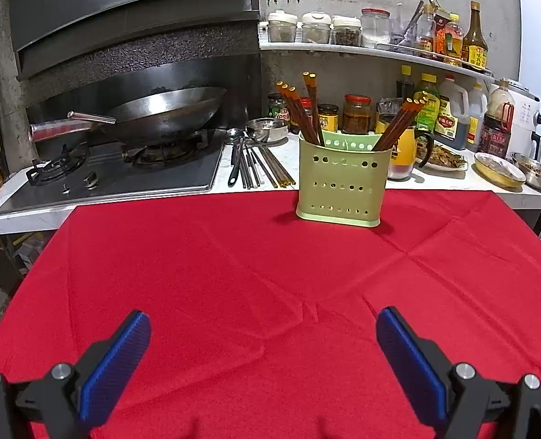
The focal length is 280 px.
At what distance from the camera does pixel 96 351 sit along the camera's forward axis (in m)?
0.072

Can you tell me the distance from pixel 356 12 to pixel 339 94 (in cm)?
29.6

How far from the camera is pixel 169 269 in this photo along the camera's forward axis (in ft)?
1.194

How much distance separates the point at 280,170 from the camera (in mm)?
620

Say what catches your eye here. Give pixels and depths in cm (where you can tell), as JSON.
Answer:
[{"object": "wok", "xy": [158, 110]}, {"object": "gas stove", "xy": [104, 174], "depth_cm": 63.8}, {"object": "red tablecloth", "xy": [244, 293], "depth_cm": 33.1}, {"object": "light green perforated utensil holder", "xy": [343, 182], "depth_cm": 40.6}]

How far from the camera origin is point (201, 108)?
572 millimetres

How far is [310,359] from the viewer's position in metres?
0.256

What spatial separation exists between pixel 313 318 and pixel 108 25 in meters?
0.972

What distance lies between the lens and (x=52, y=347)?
24.3 cm

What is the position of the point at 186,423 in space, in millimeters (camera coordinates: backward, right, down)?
(-196, -75, 184)

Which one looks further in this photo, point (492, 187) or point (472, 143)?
point (472, 143)

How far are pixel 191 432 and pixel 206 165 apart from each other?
55.0 cm

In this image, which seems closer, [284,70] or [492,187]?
[492,187]

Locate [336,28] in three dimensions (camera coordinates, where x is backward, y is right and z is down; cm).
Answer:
(-64.3, 18.9, -53.9)

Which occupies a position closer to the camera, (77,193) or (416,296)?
(416,296)

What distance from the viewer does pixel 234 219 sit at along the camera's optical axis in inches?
18.16

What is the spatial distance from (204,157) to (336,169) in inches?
15.41

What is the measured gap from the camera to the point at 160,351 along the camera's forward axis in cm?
26.0
